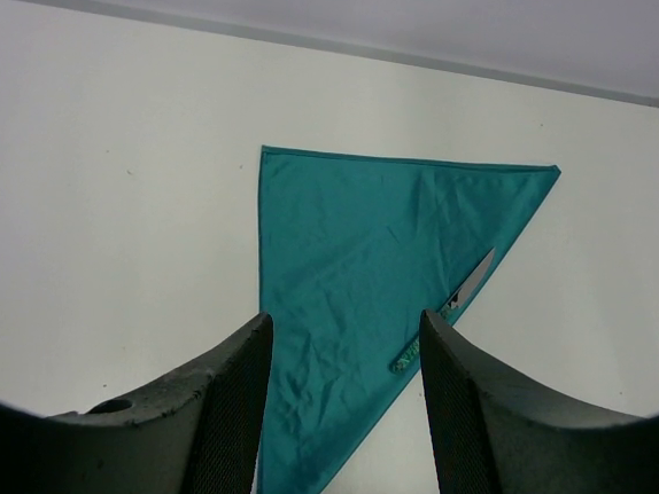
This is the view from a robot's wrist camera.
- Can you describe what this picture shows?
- Two dark gripper fingers reach over a pale surface where a teal cloth lies with a knife on top of it.
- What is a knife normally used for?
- It is used for cutting or slicing things, such as food.
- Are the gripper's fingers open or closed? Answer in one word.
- Open
- Which is the closer of the two, the spot at pixel (x=179, y=255) or the spot at pixel (x=402, y=45)?
- The spot at pixel (x=179, y=255) is in front.
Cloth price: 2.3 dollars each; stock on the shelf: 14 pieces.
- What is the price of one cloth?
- 2.3 dollars
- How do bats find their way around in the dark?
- Many bats make high-pitched sounds and listen for the echoes.
